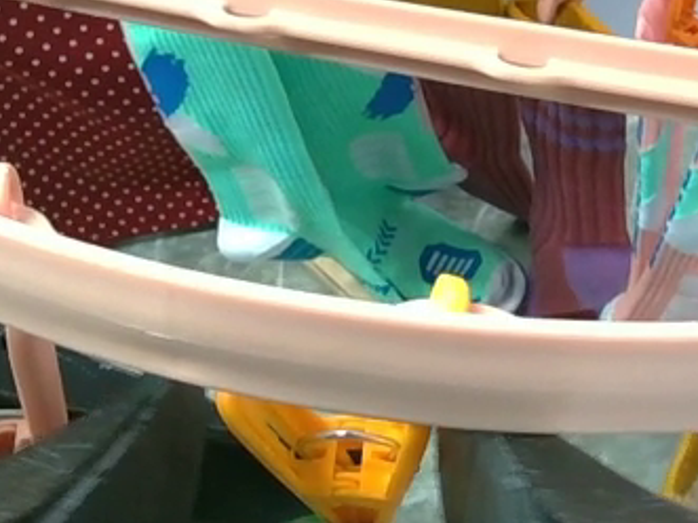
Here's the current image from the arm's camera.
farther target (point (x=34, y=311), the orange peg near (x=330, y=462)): the orange peg near (x=330, y=462)
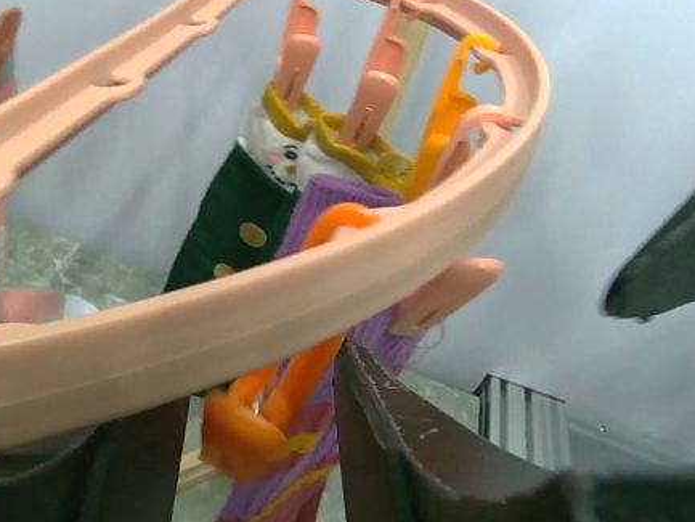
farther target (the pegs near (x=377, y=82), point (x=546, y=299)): point (x=546, y=299)
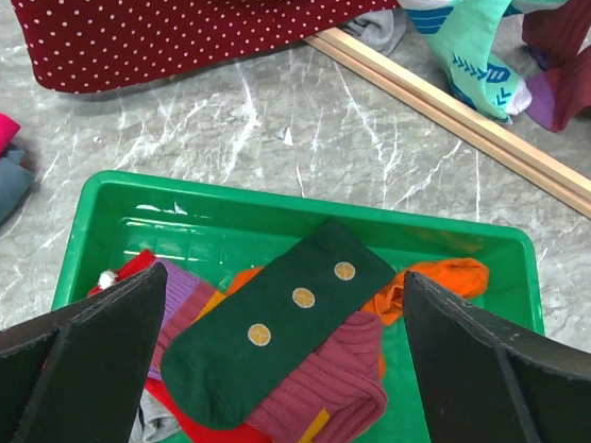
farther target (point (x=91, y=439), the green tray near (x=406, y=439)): the green tray near (x=406, y=439)
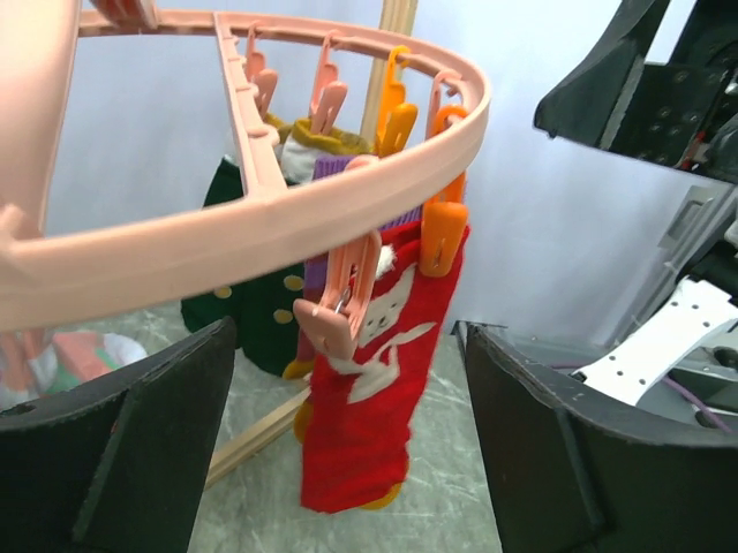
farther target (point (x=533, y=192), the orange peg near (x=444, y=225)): point (x=533, y=192)
